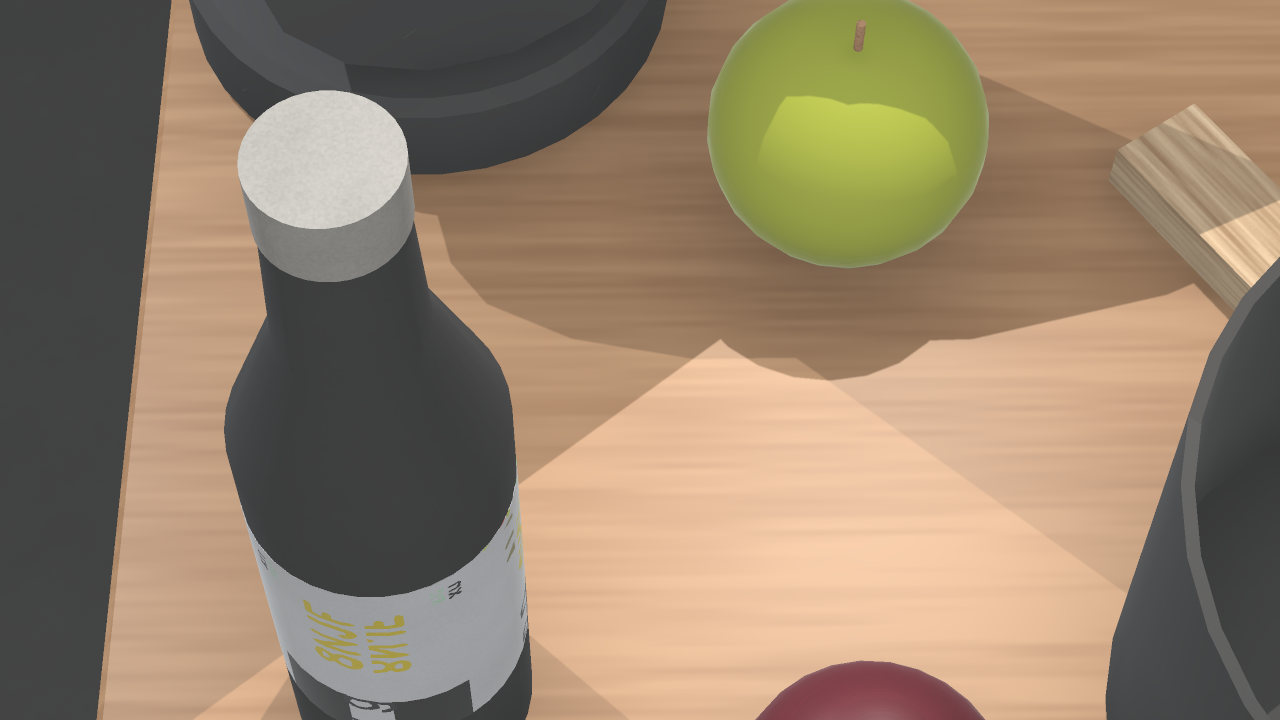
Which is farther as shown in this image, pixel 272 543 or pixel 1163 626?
pixel 1163 626

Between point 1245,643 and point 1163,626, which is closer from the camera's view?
point 1163,626

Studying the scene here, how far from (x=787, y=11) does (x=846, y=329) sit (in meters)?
0.090

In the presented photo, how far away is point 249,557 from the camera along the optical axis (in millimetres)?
654

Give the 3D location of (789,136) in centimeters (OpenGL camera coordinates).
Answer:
(3.9, 5.9, -65.0)

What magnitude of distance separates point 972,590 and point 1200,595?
0.432ft

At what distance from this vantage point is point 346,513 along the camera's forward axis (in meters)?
0.496

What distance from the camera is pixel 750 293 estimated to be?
27.45 inches

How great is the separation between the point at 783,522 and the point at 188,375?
16.8 cm

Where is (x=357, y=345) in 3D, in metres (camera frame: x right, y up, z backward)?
(-0.053, 0.003, -0.463)

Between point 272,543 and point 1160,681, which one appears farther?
point 1160,681

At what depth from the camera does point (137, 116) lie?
1675 mm

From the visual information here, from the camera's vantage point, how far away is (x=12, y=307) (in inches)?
62.82

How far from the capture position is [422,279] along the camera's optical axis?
46.8cm

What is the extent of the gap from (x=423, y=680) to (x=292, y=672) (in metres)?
0.043

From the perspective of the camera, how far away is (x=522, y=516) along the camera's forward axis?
2.167ft

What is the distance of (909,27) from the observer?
659 millimetres
